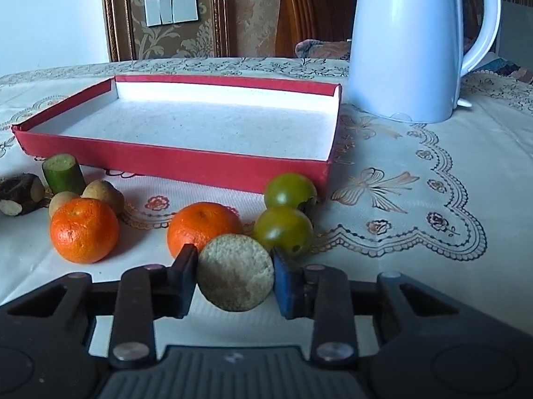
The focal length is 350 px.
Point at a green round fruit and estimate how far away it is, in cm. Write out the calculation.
Location: (286, 228)
Endpoints: (255, 222), (313, 237)
Span in pixels = √((313 - 255)² + (237 - 222)²) = 60 px
Actual span ≈ 3.3 cm
Distance from the camera = focal length · actual span / span in pixels = 350 · 3.3 / 60 = 19.2 cm
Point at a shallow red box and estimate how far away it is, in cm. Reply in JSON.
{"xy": [221, 131], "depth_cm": 35.2}
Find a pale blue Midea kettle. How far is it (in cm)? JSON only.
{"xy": [407, 60], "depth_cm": 34.9}
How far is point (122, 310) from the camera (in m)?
0.071
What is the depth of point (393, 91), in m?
0.369
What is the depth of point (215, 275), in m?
0.120
